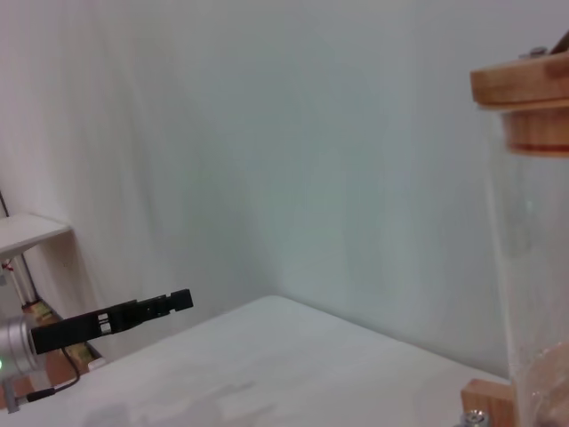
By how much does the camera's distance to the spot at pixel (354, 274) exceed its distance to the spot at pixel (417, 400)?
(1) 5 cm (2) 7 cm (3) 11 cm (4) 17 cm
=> 4
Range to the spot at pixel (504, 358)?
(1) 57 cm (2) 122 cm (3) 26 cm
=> 1
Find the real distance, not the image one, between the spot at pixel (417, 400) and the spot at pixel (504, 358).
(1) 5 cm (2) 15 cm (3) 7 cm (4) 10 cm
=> 4
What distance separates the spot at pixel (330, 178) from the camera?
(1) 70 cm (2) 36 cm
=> 1
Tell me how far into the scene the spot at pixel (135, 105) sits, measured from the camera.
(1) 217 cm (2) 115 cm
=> 2
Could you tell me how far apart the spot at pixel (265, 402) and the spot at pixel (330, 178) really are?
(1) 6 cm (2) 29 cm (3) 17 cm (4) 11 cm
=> 2
